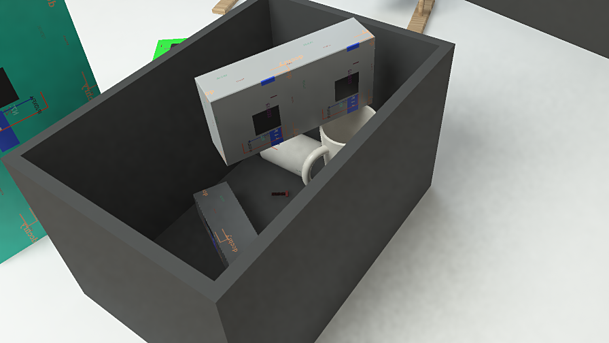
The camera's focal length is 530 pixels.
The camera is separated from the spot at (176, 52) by 58.2 cm.
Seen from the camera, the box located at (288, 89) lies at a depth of 53.2 cm.
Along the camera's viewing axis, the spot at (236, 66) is 52.5 cm out.
